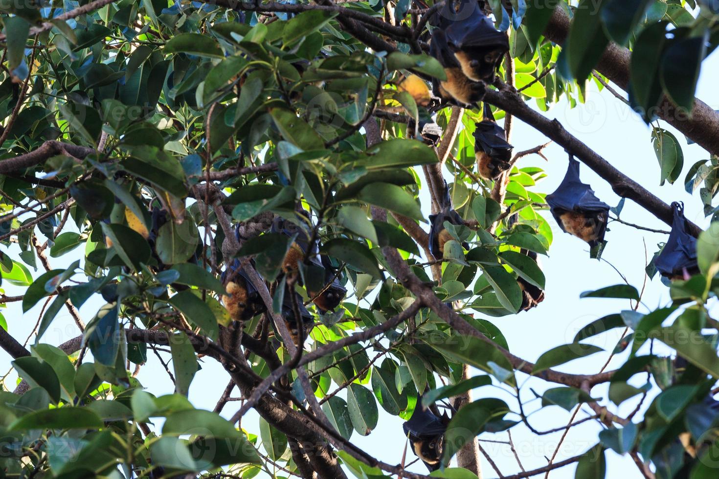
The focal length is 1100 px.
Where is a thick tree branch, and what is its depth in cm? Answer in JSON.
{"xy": [584, 154], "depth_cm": 285.2}
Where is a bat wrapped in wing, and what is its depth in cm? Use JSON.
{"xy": [579, 207], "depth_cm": 304.1}
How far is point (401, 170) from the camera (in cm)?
211.5
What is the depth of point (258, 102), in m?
2.157
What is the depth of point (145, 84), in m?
2.984
